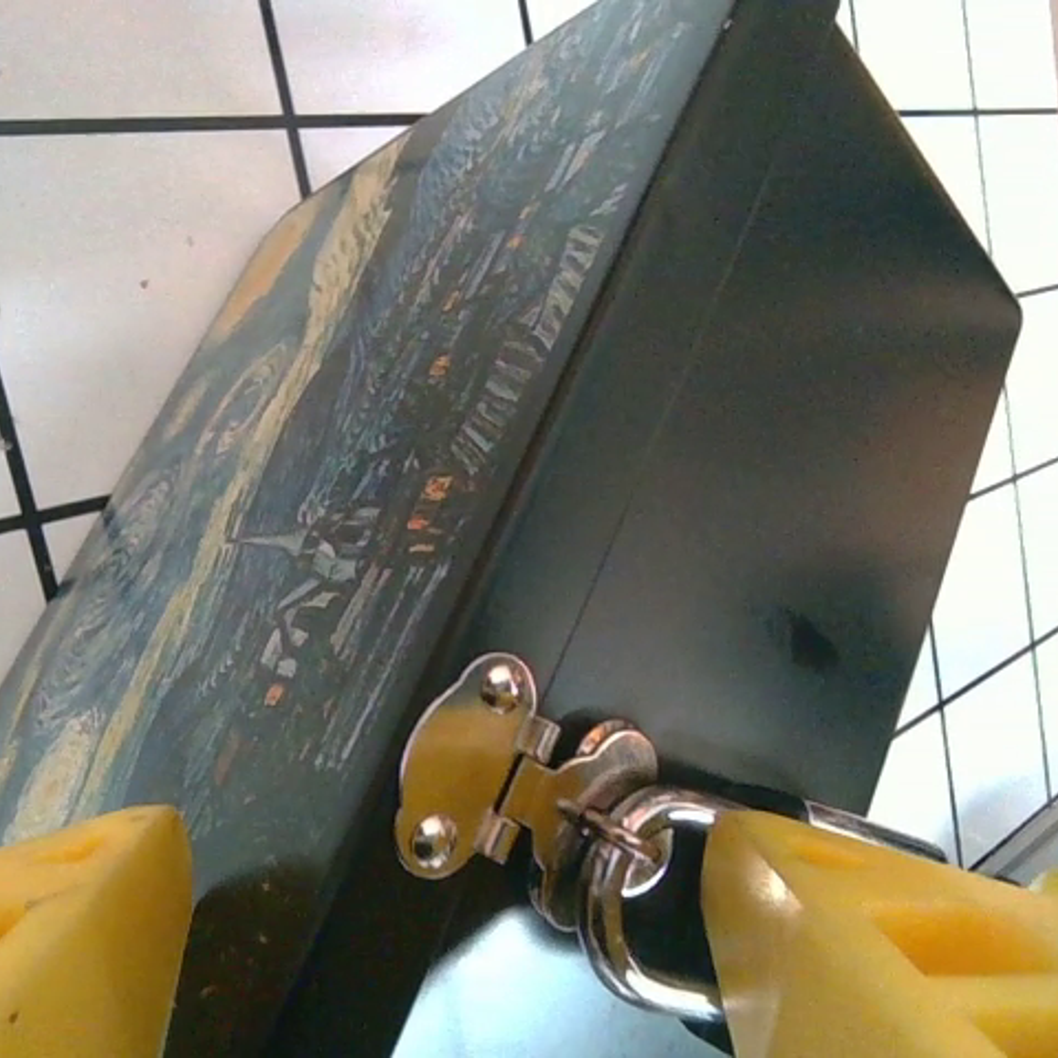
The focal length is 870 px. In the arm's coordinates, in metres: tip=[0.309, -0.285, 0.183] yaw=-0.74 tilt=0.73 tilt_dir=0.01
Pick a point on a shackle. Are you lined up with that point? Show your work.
Shackle: at (616, 926)
Spot straight below the gripper: (447, 851)
Gap right in the picture ≈ 0.014 m
Gap up in the picture ≈ -0.008 m
Picture right, in the arm's axes = (cos(yaw), sin(yaw)) = (cos(-0.74), sin(-0.74)) = (0.738, -0.674)
Picture up, in the arm's axes = (-sin(yaw), cos(yaw)) = (0.674, 0.738)
Move = gap right × picture right + gap up × picture up = 0.014 × (0.738, -0.674) + (-0.008) × (0.674, 0.738) = (0.005, -0.015) m
Target = tip + move = (0.309, -0.285) + (0.005, -0.015) = (0.314, -0.300) m
Distance to move = √(0.005² + (-0.015)²) = 0.016 m
Lined up (within 0.02 m)? 0.016 < 0.02, so yes
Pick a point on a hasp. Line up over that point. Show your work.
Hasp: at (494, 761)
Spot straight below the gripper: (447, 851)
Gap right in the picture ≈ 0.002 m
Gap up in the picture ≈ 0.010 m
Picture right, in the arm's axes = (cos(yaw), sin(yaw)) = (cos(-0.74), sin(-0.74)) = (0.738, -0.674)
Picture up, in the arm's axes = (-sin(yaw), cos(yaw)) = (0.674, 0.738)
Move = gap right × picture right + gap up × picture up = 0.002 × (0.738, -0.674) + 0.010 × (0.674, 0.738) = (0.008, 0.006) m
Target = tip + move = (0.309, -0.285) + (0.008, 0.006) = (0.317, -0.279) m
Distance to move = √(0.008² + 0.006²) = 0.010 m
Lined up before moving (within 0.02 m)? 0.010 < 0.02, so yes
